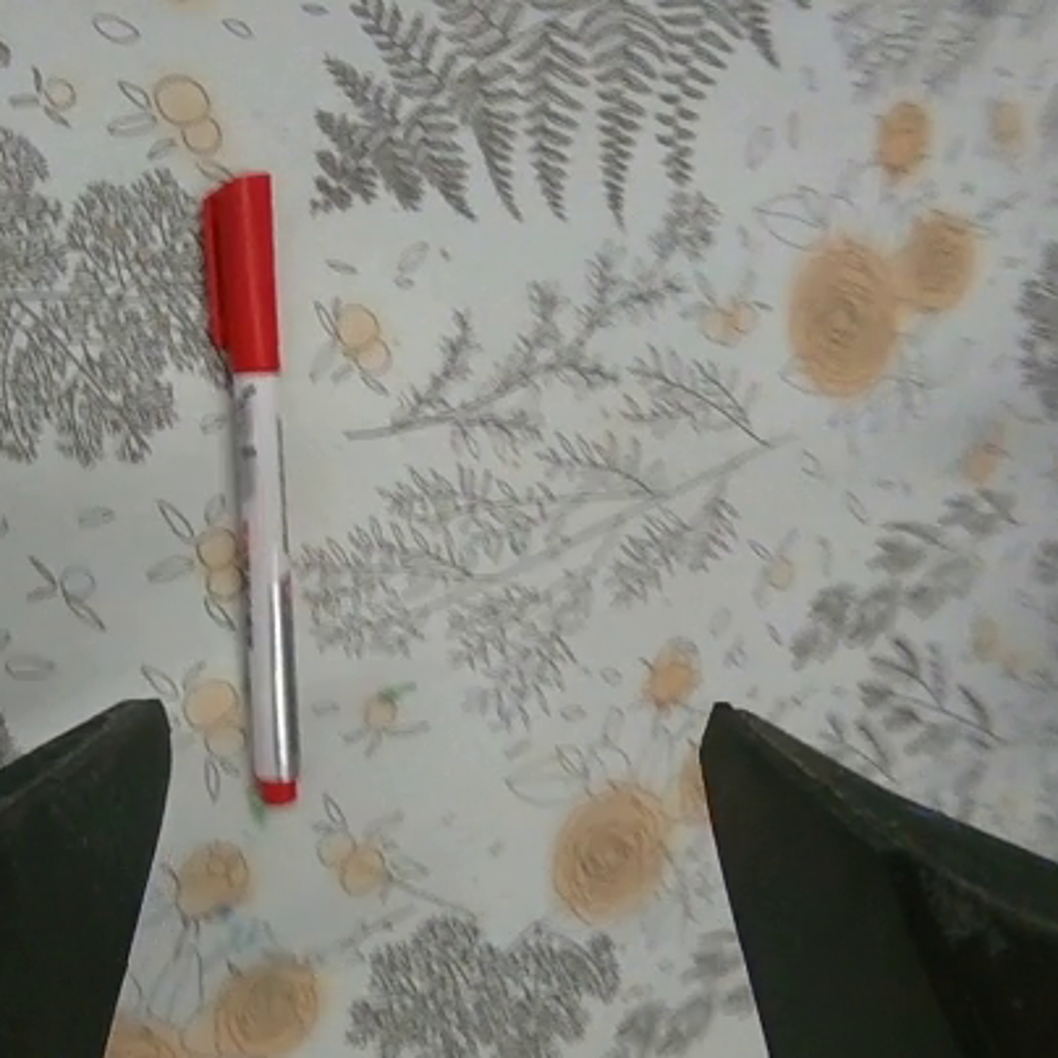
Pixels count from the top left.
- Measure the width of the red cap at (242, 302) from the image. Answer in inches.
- 0.6 inches
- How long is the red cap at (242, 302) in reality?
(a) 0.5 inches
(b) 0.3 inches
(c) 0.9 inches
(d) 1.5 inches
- d
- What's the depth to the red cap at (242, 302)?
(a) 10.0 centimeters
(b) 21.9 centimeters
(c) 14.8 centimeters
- b
